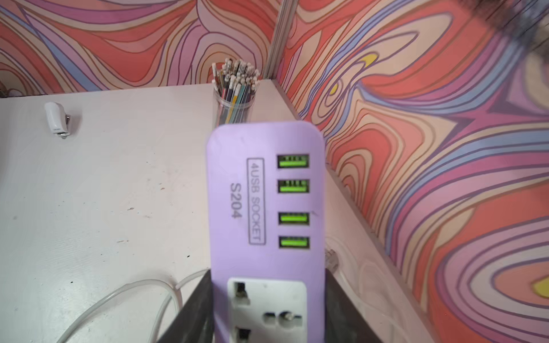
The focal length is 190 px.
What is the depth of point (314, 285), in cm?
8.2
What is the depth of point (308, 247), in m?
0.083
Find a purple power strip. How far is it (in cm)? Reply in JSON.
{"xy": [246, 200], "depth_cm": 8.6}
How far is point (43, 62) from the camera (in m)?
0.442
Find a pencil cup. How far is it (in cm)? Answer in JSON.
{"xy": [229, 113], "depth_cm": 38.3}
